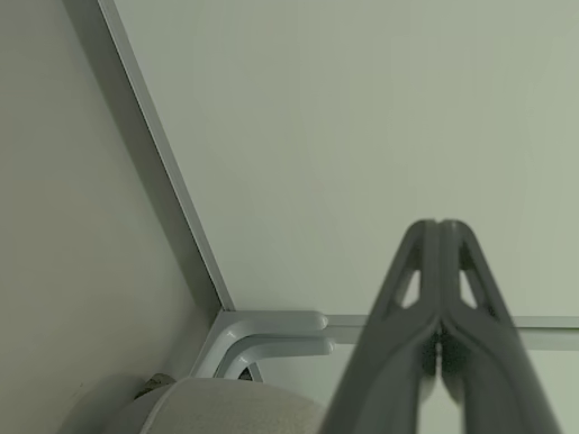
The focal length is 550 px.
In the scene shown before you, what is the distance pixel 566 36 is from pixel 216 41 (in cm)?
40.6

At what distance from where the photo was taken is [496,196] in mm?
696

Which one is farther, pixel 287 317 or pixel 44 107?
pixel 287 317

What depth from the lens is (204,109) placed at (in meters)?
0.746

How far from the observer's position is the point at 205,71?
2.333 ft

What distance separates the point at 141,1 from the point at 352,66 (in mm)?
255

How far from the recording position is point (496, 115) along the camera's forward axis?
2.066ft

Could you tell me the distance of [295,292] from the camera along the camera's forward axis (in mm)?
904

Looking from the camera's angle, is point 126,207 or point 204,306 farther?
point 204,306

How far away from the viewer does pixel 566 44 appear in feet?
1.816

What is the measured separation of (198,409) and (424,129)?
0.465 metres

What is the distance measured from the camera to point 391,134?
0.689 metres

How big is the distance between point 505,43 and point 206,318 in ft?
2.301

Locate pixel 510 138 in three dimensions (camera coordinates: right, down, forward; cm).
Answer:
(27.3, -9.9, 64.3)

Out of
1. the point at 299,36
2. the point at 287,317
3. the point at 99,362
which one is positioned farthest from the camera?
the point at 287,317

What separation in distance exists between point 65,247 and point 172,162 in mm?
175

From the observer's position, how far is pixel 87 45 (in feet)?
2.504

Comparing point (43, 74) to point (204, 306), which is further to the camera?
point (204, 306)

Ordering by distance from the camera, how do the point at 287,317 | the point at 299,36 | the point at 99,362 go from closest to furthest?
the point at 299,36 → the point at 99,362 → the point at 287,317

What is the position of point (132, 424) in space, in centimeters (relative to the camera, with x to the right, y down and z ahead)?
(-20.1, 27.2, 78.3)

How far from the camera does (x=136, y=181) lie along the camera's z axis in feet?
2.820

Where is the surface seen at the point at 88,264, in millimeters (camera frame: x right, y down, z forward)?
(-247, 60, 766)

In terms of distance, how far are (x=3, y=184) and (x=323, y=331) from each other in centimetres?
50.6
